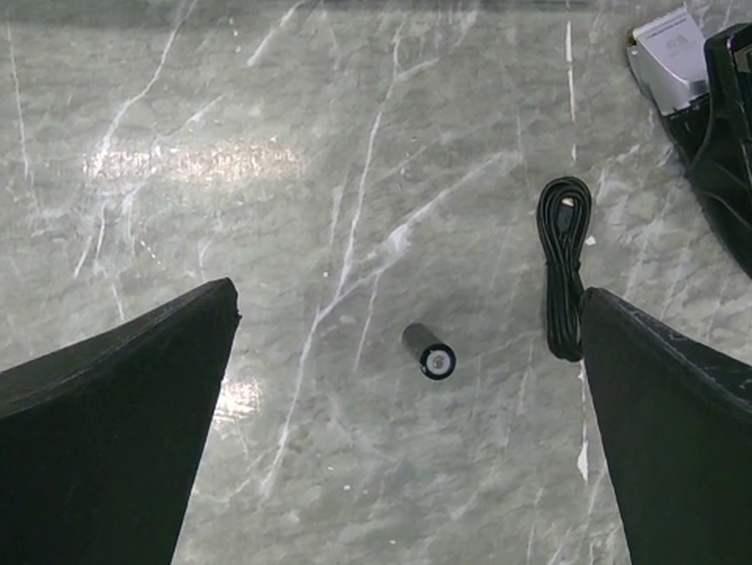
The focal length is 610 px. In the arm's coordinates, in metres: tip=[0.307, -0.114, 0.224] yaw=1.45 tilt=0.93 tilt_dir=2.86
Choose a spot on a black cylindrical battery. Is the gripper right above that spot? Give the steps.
Black cylindrical battery: at (435, 357)
Spot straight below the gripper: (347, 266)
Error right in the picture ≈ 0.039 m
Error up in the picture ≈ -0.043 m
Picture right, in the arm's axes = (cos(yaw), sin(yaw)) = (cos(1.45), sin(1.45)) = (0.121, 0.993)
Picture up, in the arm's axes = (-sin(yaw), cos(yaw)) = (-0.993, 0.121)
Move = error right × picture right + error up × picture up = 0.039 × (0.121, 0.993) + (-0.043) × (-0.993, 0.121) = (0.047, 0.034) m
Goal = tip + move = (0.307, -0.114) + (0.047, 0.034) = (0.354, -0.080) m
Length of the move = √(0.047² + 0.034²) = 0.058 m
Lined up (within 0.02 m)? 0.058 ≥ 0.02, so no
